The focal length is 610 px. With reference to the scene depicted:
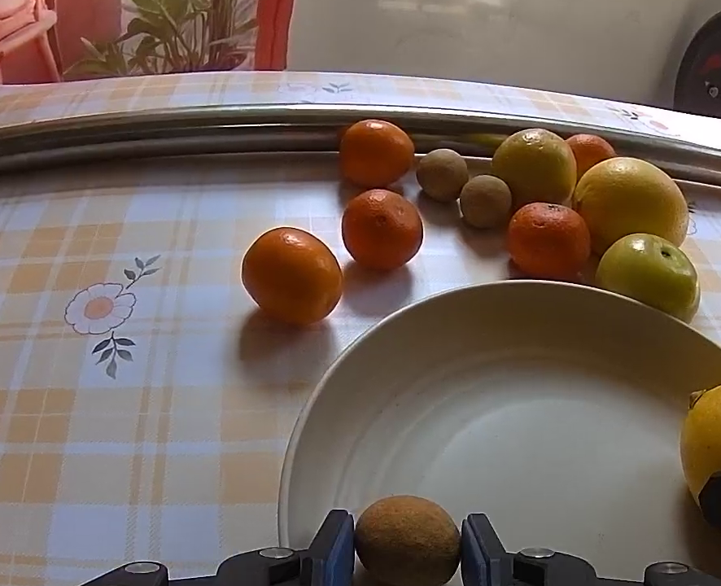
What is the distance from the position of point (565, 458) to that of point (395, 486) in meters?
0.065

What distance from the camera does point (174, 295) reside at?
0.249 m

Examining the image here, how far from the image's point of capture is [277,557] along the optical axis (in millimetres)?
103

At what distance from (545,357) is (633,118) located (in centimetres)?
33.3

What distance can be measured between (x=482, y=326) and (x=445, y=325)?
0.050 feet

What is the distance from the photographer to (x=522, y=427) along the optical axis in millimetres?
205

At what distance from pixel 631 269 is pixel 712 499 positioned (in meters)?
0.110

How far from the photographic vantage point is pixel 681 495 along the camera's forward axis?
0.186 m

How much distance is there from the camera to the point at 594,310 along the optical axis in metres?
0.227

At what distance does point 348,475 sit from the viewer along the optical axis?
0.564ft

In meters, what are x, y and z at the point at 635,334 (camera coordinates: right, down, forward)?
(0.109, 0.014, 0.225)

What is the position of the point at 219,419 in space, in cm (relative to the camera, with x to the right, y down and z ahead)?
(-4.9, 4.3, 20.4)

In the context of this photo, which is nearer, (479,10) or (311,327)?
(311,327)

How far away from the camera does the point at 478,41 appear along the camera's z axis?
1387 mm

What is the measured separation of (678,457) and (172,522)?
0.179 m

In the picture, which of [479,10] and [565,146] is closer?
[565,146]

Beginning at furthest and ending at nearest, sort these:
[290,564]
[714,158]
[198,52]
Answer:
[198,52], [714,158], [290,564]

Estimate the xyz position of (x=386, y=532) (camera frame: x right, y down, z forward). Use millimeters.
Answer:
(6, 58, 139)

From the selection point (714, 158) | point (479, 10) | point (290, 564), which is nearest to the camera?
point (290, 564)

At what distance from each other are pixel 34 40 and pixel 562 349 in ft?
2.702

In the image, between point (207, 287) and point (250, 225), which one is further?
point (250, 225)

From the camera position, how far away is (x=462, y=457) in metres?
0.191

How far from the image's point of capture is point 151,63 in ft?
2.995
